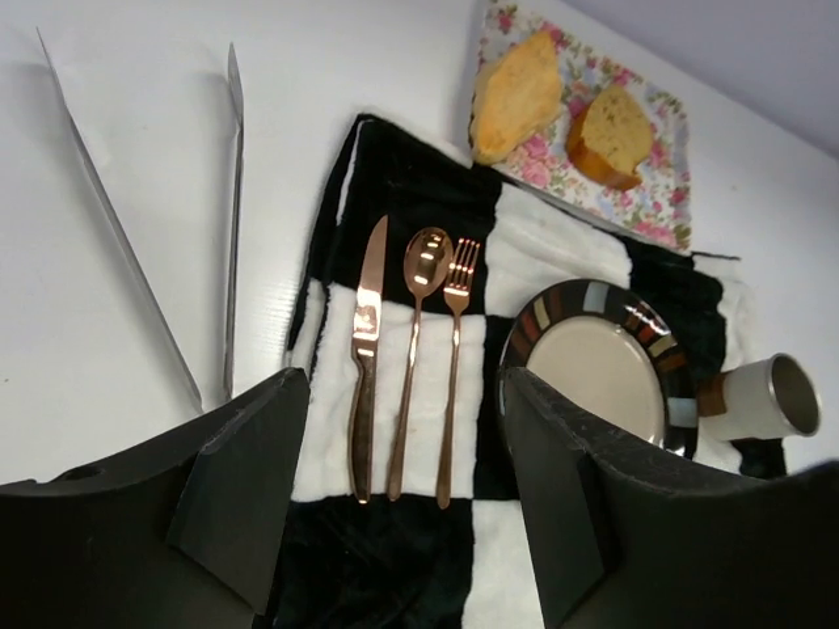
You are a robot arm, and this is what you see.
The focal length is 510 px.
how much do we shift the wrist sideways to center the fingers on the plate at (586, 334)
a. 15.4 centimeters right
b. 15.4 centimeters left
a
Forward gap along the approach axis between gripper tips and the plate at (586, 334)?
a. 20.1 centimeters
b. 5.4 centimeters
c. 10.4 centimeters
a
